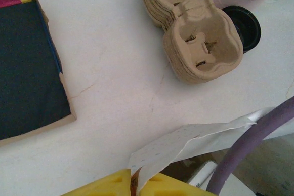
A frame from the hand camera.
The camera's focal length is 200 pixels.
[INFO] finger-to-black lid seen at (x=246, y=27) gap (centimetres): 39.8
